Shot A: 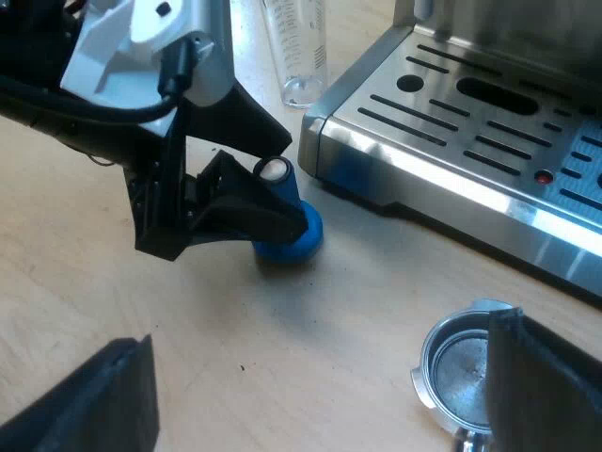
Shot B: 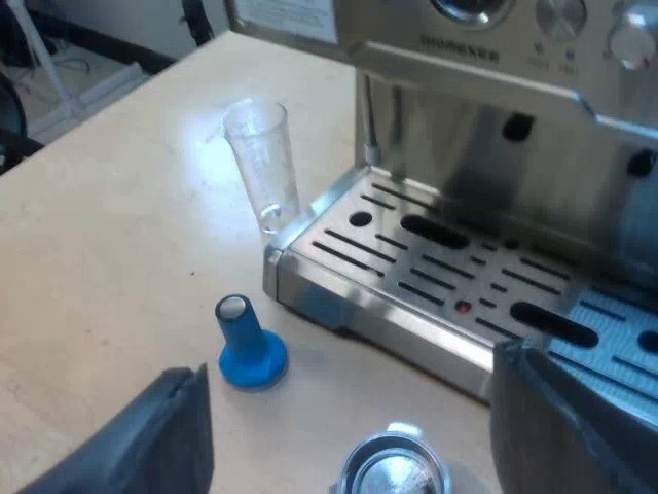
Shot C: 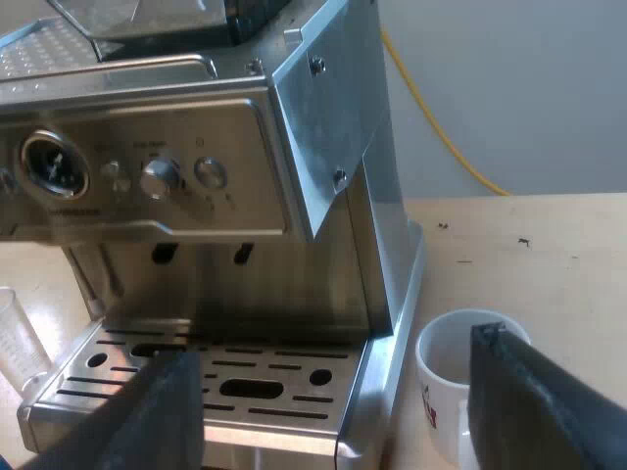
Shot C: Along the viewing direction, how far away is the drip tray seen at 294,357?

Roughly 52.0 cm

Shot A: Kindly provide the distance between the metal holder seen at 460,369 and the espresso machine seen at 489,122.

Roughly 17.0 cm

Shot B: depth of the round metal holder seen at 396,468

Roughly 36.1 cm

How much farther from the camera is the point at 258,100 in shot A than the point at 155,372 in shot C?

40.0 cm

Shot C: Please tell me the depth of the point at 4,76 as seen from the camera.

Roughly 42.8 cm

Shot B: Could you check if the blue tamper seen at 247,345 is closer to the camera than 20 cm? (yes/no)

No

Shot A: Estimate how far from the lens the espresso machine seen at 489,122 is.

Roughly 37.7 cm

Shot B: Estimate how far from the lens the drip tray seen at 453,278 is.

Roughly 44.3 cm

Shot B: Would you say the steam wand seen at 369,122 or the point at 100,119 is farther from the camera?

The point at 100,119

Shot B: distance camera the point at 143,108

Roughly 76.6 cm

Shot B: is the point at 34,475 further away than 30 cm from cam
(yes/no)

Yes

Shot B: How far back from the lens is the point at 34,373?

Roughly 50.4 cm

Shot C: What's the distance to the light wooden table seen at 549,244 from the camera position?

Roughly 68.5 cm

